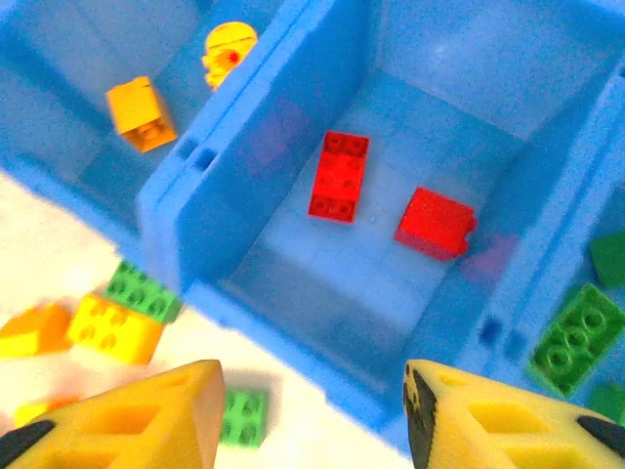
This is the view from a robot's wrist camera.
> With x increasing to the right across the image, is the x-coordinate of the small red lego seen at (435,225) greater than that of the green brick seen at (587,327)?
No.
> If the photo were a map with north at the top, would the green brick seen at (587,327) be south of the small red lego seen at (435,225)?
Yes.
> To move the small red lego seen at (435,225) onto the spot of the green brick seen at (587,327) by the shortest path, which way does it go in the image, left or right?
Right.
